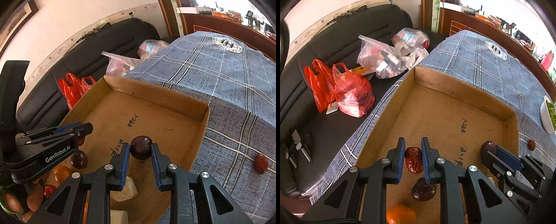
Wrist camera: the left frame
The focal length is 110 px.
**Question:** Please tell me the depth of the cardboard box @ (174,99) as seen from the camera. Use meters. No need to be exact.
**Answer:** 0.15 meters

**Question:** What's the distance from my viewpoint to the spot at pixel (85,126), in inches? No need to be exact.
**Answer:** 6 inches

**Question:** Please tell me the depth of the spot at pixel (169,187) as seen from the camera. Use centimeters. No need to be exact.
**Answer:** 6 centimeters

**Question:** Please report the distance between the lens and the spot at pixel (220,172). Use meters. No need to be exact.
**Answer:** 0.09 meters

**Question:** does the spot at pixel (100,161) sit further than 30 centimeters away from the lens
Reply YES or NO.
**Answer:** NO

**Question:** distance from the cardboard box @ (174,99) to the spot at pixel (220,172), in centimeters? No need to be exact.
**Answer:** 12 centimeters

